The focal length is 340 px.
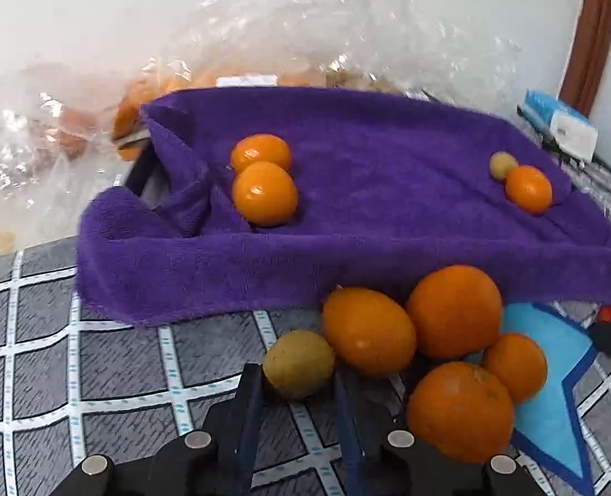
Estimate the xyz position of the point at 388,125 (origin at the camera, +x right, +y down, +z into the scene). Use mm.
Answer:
(75, -112, 291)

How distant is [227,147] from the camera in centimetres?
24.3

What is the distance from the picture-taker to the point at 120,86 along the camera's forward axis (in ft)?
0.783

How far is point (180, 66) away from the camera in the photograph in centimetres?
28.5

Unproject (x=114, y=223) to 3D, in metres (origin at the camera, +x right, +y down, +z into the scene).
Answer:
(-0.078, -0.012, 0.126)

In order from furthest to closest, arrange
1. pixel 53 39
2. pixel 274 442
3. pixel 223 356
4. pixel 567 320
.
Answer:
pixel 53 39 → pixel 567 320 → pixel 223 356 → pixel 274 442

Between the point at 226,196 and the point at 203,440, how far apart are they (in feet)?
0.458

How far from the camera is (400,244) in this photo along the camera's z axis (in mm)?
131

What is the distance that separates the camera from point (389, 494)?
0.189 feet

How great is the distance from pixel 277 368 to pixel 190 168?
0.125 metres

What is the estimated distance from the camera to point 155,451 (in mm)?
95

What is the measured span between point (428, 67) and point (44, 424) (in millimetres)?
455

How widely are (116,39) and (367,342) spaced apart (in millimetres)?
407

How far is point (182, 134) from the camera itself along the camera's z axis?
22.5cm

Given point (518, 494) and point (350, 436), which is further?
point (350, 436)

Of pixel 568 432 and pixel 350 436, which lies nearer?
pixel 350 436

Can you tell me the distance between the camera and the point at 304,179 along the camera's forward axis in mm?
216
